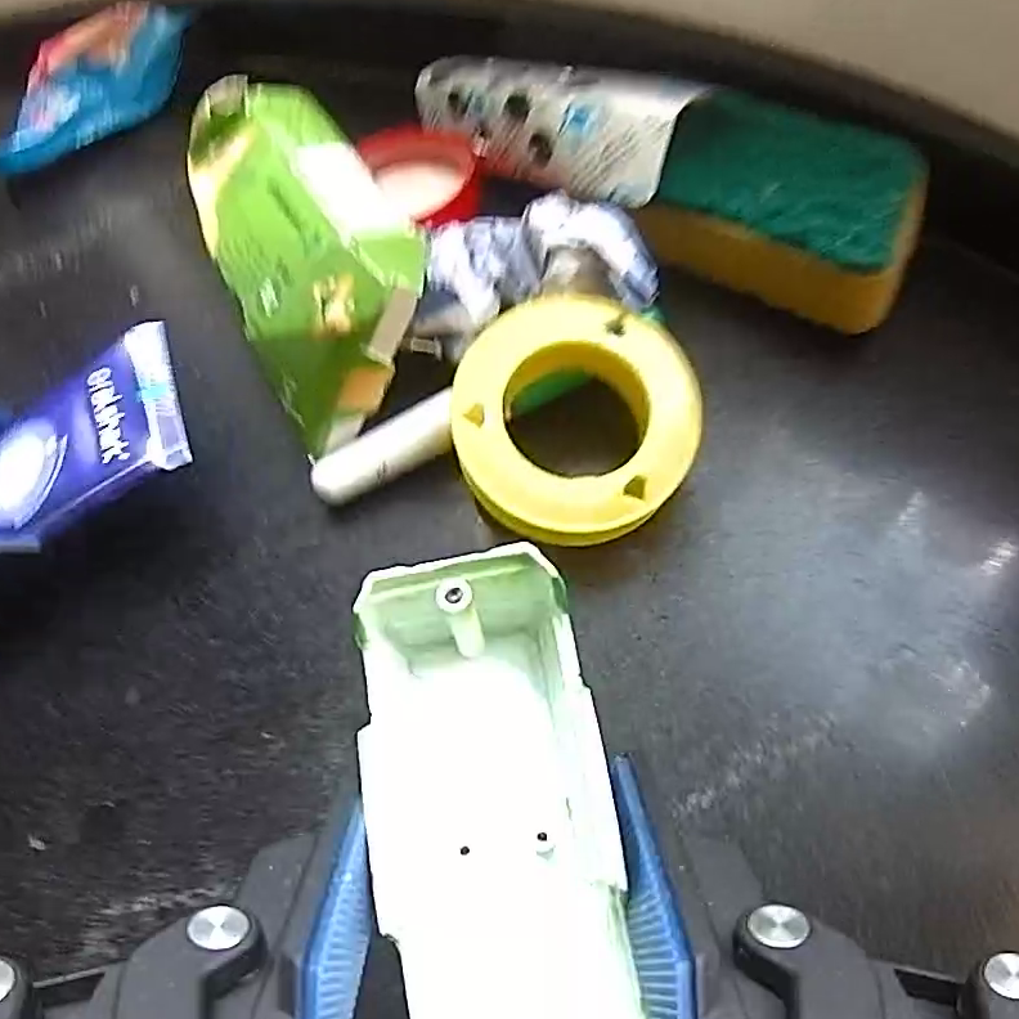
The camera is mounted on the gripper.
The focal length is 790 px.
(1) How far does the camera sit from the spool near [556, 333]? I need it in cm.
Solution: I'd say 17.1 centimetres.
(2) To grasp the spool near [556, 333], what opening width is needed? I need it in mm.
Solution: The spool near [556, 333]: about 54 millimetres.
